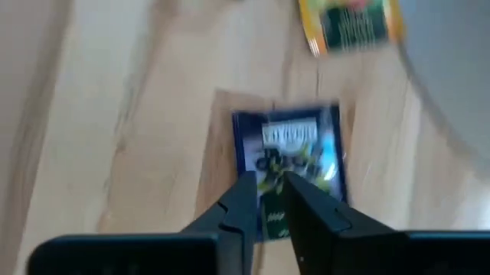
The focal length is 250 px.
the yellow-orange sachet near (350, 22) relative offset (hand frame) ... right: 5 cm, up: 7 cm, forward: 7 cm
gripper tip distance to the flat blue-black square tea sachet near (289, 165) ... 4 cm
